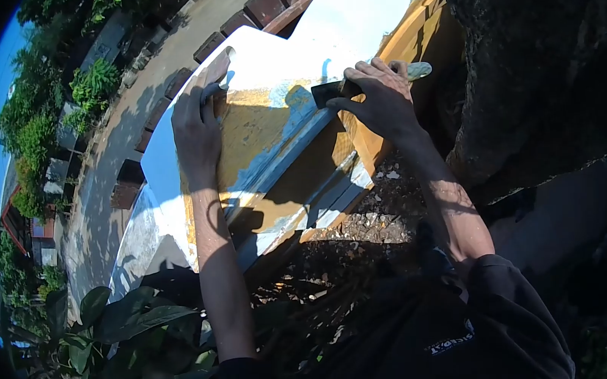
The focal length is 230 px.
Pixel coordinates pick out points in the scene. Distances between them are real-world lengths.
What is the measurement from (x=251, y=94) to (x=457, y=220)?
1.218 feet

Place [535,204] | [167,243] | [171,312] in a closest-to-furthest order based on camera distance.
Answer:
[171,312] < [167,243] < [535,204]

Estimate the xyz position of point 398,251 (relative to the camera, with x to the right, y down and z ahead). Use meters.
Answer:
(0.572, 0.380, 1.302)

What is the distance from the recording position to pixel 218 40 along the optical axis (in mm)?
555

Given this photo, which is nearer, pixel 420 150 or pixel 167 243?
pixel 420 150

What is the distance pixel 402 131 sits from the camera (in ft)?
0.964

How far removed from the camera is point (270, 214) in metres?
0.624

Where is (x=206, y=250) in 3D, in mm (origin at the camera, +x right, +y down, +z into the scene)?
(-146, 90, 318)

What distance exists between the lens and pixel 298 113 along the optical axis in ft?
1.193

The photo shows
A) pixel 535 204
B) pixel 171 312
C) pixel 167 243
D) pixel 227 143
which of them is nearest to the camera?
pixel 171 312

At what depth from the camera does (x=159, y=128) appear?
41.3cm

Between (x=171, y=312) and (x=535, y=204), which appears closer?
(x=171, y=312)

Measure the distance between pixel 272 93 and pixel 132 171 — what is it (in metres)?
0.760

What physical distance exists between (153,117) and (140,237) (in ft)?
1.188

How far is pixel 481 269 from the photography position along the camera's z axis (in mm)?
242

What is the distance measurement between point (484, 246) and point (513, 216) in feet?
3.606

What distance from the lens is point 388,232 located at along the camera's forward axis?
1.335 m

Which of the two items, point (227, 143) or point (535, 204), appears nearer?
point (227, 143)

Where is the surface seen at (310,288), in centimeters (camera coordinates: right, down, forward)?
(3.4, 63.2, 140.3)

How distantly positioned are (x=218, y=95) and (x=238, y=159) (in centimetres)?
11.4

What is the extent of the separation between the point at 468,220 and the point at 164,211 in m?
0.595

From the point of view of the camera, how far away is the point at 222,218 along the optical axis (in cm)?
34.9

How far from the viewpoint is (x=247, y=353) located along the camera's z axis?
269mm
